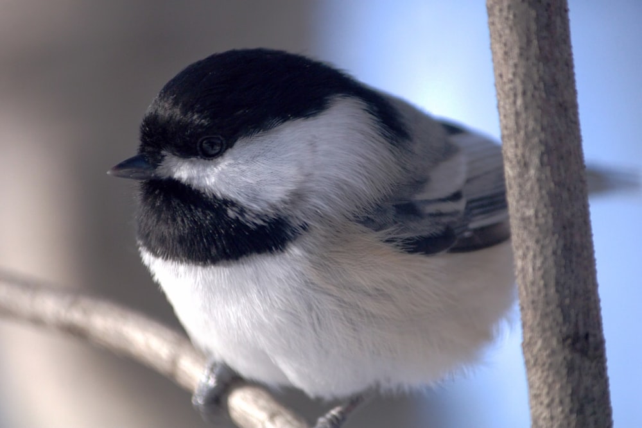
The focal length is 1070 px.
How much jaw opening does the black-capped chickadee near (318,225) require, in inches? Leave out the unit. 2.5
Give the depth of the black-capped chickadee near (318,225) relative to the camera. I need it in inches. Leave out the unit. 6.6
